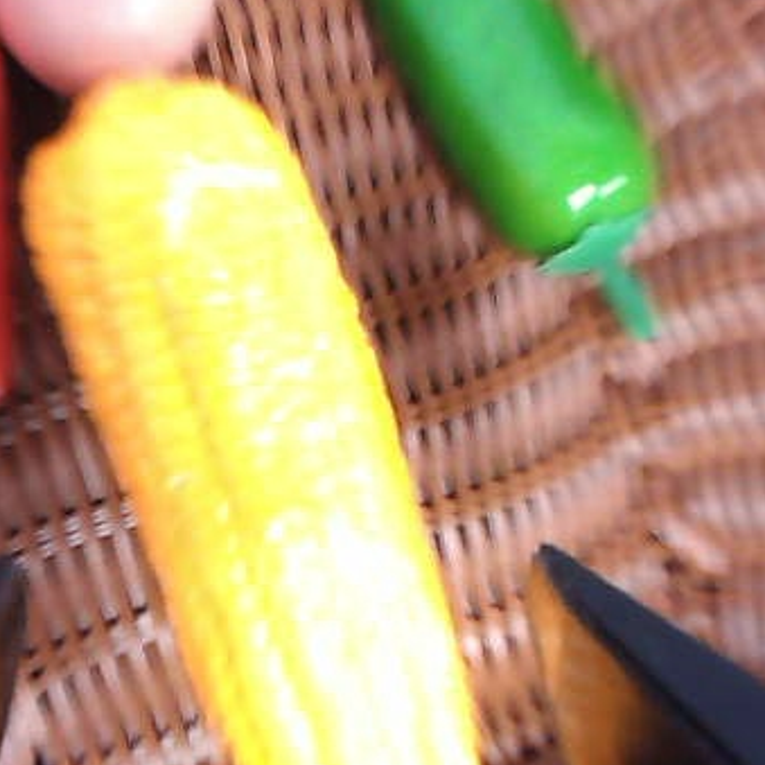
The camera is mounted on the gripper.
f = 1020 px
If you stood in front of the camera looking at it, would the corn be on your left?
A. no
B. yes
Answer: A
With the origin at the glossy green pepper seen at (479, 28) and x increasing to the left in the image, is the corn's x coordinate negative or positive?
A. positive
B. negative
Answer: A
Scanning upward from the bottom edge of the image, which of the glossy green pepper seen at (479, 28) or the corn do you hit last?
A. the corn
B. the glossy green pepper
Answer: B
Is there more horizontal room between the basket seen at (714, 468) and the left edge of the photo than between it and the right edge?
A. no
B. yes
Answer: B
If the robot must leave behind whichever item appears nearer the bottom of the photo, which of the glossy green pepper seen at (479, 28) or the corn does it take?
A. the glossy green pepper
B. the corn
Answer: A
